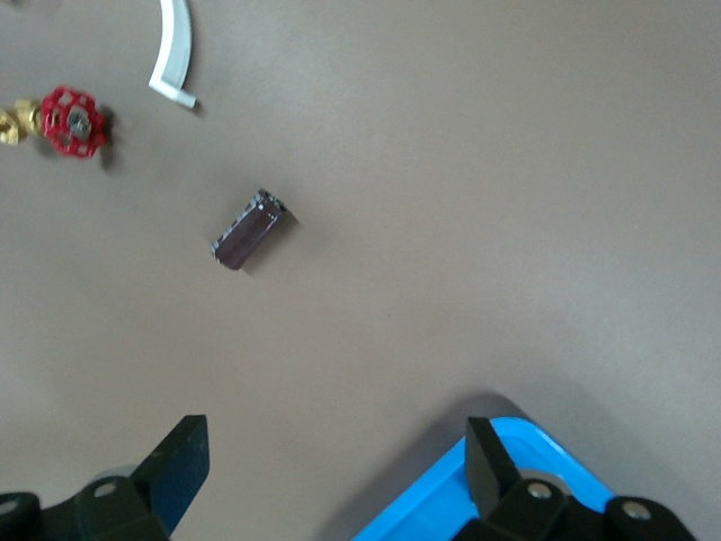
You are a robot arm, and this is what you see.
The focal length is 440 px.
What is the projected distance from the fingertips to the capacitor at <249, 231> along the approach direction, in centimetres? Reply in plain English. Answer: The forward offset of the capacitor at <249, 231> from the gripper's fingertips along the tool axis is 16.8 centimetres.
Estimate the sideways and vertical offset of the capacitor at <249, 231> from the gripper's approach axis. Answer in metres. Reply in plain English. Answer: The sideways and vertical offset from the gripper's axis to the capacitor at <249, 231> is 0.075 metres left and 0.080 metres up.
